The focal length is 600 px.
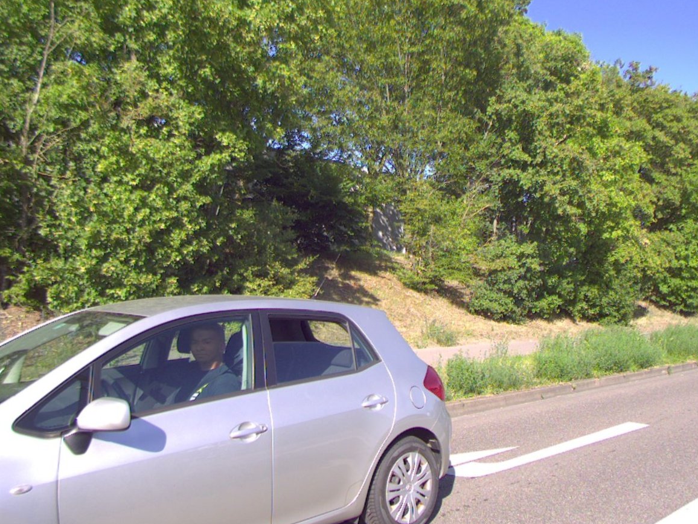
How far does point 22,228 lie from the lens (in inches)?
395

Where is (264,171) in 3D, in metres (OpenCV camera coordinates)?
(-2.30, -2.34, 16.21)

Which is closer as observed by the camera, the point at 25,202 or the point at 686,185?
the point at 25,202

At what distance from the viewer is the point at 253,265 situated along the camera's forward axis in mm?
12461

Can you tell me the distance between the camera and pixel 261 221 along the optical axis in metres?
12.7

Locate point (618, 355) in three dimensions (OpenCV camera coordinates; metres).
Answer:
(4.96, 1.66, 11.28)

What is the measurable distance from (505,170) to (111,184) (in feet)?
34.5

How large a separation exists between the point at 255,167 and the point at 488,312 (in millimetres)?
8136

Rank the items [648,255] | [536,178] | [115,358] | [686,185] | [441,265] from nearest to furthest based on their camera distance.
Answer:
[115,358] < [536,178] < [441,265] < [648,255] < [686,185]

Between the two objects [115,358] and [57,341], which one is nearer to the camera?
[115,358]

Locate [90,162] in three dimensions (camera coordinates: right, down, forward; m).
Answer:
(-4.48, -1.65, 10.25)

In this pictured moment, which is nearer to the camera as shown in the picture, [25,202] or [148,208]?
[148,208]

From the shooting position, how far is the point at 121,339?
277cm

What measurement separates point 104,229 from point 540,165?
12.0m

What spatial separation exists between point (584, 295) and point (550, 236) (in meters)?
2.42

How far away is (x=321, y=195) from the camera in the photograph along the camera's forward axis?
54.7 ft

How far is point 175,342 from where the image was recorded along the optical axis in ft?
13.8

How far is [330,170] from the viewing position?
58.0 feet

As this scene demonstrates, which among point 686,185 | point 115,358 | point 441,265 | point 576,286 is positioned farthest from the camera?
point 686,185

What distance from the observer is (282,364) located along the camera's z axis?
4.74 meters

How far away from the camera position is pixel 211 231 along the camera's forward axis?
1091 centimetres

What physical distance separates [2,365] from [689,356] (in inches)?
576

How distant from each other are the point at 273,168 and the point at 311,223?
74.7 inches
